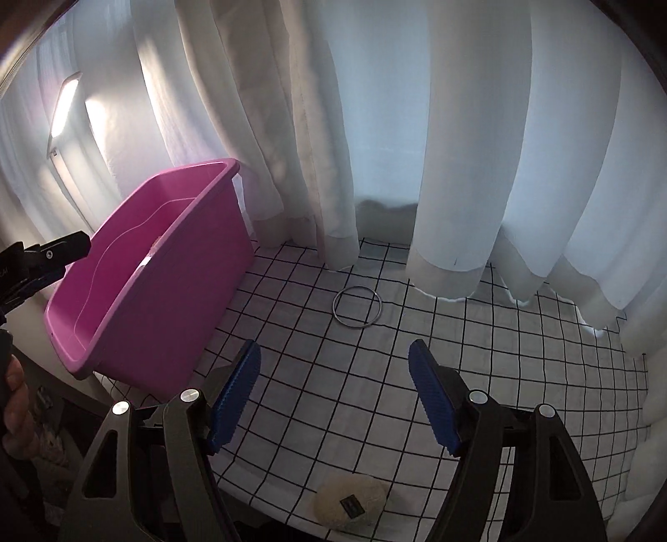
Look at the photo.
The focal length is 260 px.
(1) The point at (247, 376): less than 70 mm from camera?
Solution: No.
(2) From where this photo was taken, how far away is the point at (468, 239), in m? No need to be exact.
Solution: 0.27 m.
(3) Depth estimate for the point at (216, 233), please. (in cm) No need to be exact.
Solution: 32 cm.
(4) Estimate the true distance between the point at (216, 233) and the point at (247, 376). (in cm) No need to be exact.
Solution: 29 cm.
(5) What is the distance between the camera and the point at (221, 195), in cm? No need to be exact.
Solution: 31 cm.
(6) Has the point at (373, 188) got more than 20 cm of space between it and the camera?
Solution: Yes.
